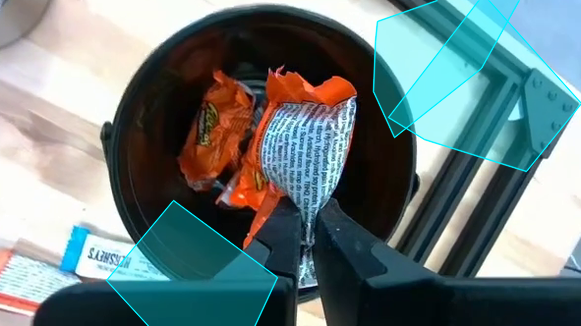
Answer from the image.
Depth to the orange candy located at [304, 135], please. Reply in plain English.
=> About 10.2 cm from the camera.
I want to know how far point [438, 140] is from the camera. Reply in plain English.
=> The camera is 29.8 cm from point [438, 140].
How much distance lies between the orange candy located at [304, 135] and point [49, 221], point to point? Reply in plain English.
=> The distance is about 23.7 cm.
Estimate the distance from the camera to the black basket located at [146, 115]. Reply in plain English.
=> Roughly 15.9 cm from the viewpoint.
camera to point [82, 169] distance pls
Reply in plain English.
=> 23.8 cm from the camera.
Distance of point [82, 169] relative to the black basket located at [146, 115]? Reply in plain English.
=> 12.1 cm or so.
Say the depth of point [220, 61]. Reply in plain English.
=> Estimated at 20.3 cm.
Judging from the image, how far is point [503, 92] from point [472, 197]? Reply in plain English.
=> Best guess: 10.0 cm.
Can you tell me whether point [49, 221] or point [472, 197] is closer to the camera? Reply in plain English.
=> Point [49, 221] sits closer.
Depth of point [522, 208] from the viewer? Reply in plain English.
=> The camera is 32.5 cm from point [522, 208].
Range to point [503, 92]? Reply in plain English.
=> 28.7 cm or so.
